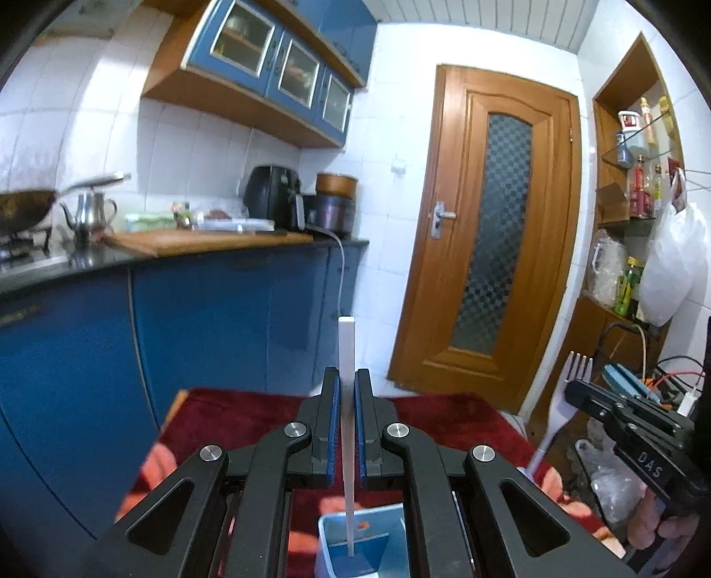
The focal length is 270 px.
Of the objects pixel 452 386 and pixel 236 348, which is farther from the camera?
pixel 452 386

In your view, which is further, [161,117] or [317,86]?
[317,86]

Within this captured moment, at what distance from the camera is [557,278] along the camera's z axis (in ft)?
3.679

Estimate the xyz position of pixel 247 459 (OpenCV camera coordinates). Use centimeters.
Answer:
(-2.8, 4.3, 6.4)

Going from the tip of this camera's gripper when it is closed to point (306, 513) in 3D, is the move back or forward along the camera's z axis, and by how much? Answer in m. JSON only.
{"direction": "forward", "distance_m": 0.097}

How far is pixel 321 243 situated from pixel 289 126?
63.9 centimetres

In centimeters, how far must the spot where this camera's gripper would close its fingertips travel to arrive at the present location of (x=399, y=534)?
16.0

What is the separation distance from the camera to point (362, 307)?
1.609 metres

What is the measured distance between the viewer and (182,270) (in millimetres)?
529

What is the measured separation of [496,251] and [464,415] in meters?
1.049

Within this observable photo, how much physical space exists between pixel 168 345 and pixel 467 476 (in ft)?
2.159

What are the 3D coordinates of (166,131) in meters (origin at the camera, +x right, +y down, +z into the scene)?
(-0.702, -0.664, 0.722)

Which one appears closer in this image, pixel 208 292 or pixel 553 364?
pixel 208 292

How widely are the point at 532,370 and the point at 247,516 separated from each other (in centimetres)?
164.0

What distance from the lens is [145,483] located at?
19.2 centimetres

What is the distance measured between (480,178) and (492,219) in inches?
8.46

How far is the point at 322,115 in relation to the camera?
1.118m

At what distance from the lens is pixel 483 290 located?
1278 mm

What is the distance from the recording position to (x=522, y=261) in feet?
3.863

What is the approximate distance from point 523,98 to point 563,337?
1.305 metres

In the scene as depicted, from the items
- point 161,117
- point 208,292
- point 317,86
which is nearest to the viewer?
point 208,292

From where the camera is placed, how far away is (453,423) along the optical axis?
0.409m

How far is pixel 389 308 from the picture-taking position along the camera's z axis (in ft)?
5.086

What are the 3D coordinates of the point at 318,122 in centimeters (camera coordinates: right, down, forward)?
(-15.1, -87.7, 111.2)

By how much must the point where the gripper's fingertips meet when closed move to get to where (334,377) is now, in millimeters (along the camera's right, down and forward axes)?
(-6, -6, -24)

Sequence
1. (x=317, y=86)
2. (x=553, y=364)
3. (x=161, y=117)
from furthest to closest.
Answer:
1. (x=553, y=364)
2. (x=317, y=86)
3. (x=161, y=117)

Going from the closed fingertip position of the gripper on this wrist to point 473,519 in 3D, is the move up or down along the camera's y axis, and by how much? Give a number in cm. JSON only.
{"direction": "down", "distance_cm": 1.8}
